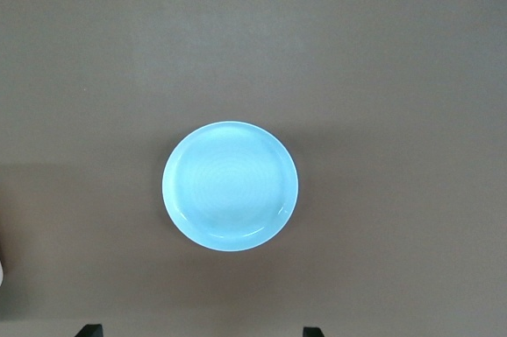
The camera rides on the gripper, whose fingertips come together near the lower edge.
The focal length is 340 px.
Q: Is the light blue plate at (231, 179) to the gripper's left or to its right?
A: right
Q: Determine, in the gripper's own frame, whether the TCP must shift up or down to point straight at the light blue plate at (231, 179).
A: up
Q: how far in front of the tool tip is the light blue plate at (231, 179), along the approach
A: 31.8 cm
